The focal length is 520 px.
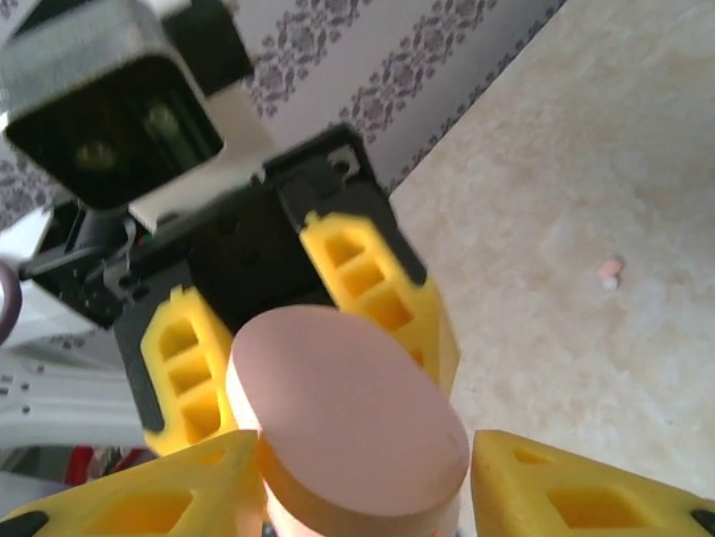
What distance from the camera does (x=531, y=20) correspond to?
0.715 m

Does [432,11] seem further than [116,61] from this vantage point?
Yes

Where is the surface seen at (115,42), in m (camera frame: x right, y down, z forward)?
(-0.052, -0.049, 0.111)

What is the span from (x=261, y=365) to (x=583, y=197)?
17.98 inches

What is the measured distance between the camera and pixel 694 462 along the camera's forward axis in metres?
0.334

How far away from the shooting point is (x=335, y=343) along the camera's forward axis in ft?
0.385

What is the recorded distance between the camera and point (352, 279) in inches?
5.59

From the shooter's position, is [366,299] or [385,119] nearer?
[366,299]

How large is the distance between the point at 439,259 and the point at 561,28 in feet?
1.085

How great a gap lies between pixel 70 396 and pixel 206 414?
31.8 centimetres

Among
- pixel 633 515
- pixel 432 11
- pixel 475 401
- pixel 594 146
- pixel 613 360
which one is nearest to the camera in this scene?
pixel 633 515

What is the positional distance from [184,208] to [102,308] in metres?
0.138

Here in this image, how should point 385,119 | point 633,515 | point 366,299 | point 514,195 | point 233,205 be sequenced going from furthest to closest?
1. point 385,119
2. point 514,195
3. point 233,205
4. point 366,299
5. point 633,515

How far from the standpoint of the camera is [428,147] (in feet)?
2.508

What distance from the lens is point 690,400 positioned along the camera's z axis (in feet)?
1.155

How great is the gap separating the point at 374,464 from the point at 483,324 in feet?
1.401

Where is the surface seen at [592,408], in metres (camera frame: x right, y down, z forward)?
(0.180, 0.107, 0.394)

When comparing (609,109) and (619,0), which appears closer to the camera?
(609,109)

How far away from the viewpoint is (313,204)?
0.154 m

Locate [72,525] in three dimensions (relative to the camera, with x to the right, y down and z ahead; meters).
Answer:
(-0.034, 0.030, 0.062)

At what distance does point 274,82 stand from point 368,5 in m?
0.149

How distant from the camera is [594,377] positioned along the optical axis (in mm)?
404

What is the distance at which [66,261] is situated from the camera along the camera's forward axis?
26.2 centimetres
